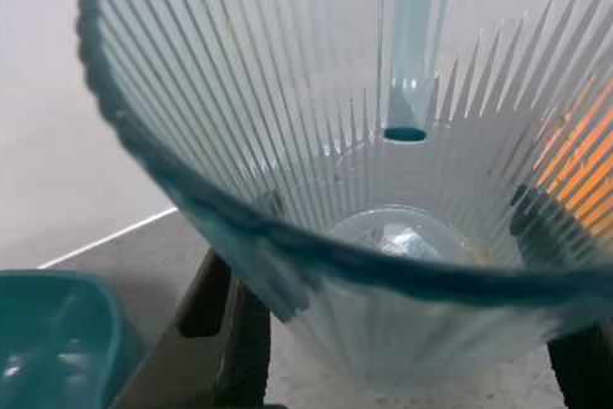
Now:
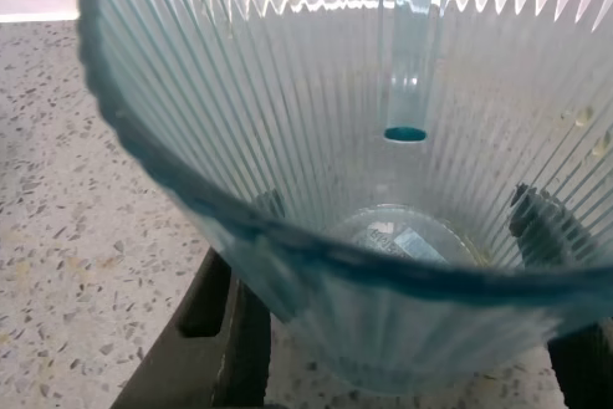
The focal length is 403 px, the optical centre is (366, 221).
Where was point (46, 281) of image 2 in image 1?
hidden
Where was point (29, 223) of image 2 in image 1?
hidden
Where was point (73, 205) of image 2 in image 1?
hidden
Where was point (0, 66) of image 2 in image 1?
[160, 246]
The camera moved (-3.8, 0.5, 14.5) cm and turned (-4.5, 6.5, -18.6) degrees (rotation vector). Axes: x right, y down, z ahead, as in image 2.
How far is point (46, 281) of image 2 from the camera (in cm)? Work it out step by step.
In image 1: hidden, so can't triangulate
Depth by eye ≈ 14.4 cm
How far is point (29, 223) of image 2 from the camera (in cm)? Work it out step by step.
In image 1: hidden, so can't triangulate
Depth by eye ≈ 15.7 cm
